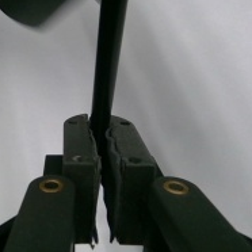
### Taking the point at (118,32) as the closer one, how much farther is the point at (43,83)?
12.3 cm

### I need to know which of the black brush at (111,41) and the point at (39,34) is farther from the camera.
the point at (39,34)

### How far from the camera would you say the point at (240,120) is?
19.9 cm

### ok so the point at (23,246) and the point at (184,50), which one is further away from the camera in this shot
the point at (184,50)

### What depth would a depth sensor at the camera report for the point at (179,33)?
22.8 cm

